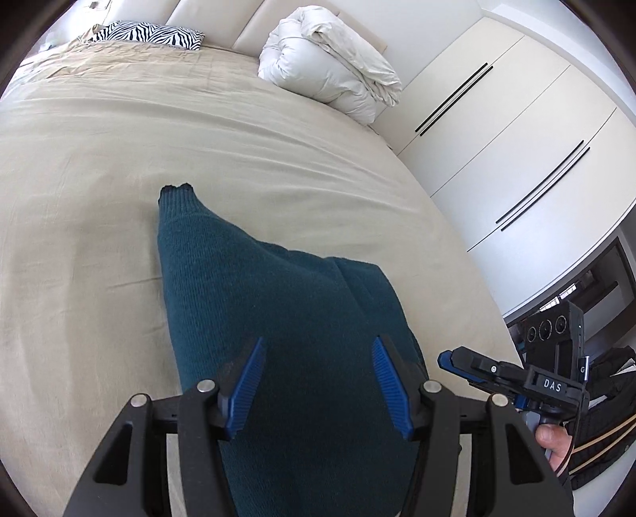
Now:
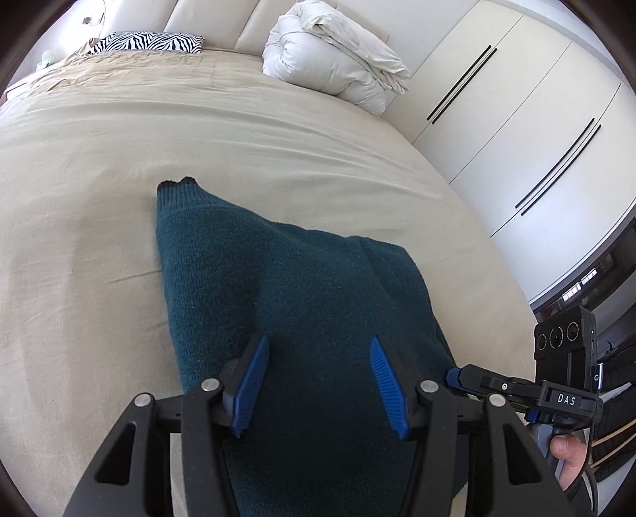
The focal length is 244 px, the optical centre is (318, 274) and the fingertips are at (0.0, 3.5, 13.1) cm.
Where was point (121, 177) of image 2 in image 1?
[119, 183]
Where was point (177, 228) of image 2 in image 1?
[176, 235]
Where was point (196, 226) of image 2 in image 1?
[194, 234]
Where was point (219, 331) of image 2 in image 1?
[214, 336]
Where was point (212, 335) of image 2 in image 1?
[207, 339]
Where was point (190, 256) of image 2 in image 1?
[188, 265]
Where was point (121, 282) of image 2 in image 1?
[120, 288]
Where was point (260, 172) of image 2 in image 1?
[249, 185]
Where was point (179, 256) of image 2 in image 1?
[178, 265]
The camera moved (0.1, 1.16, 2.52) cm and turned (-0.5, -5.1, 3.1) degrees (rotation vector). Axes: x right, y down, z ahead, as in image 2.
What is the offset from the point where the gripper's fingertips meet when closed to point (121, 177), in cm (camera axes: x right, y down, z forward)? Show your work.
Same point in image 1: (119, 183)
Lens distortion: significant, but it mostly cancels in the depth
With the camera's turn undone = (119, 183) rotated by (0.5, 5.1, -3.1) degrees = (148, 196)
Shift in x = 148 − 121 = 27 px
Pixels from centre = 148 − 318 = -170 px
Depth = (focal length × move right − pixels from centre × move ahead) / shift = (244 × 0.1 − (-170) × 2.52) / 27 = (24.4 − (-428.4)) / 27 = 452.8 / 27 = 16.8 cm
Right of the camera ≈ -19.5 cm
Down from the camera ≈ -9.6 cm
Offset = (right, down, depth) − fingertips = (-19.5, -9.6, 16.8) − (0.0, 3.5, 13.1) = (-19.5, -13.1, 3.7) cm
Between the fingers? no
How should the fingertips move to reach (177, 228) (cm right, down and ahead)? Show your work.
Same point in image 1: (176, 235)
Lens distortion: significant, but it mostly cancels in the depth
With the camera's turn undone = (176, 235) rotated by (0.5, 5.1, -3.1) degrees = (202, 241)
Shift in x = 202 − 177 = 25 px
Pixels from centre = 202 − 318 = -116 px
Depth = (focal length × move right − pixels from centre × move ahead) / shift = (244 × 0.1 − (-116) × 2.52) / 25 = (24.4 − (-292.32)) / 25 = 316.72 / 25 = 12.7 cm
Right of the camera ≈ -8.5 cm
Down from the camera ≈ -2.7 cm
Offset = (right, down, depth) − fingertips = (-8.5, -2.7, 12.7) − (0.0, 3.5, 13.1) = (-8.5, -6.2, -0.4) cm
Between the fingers? no
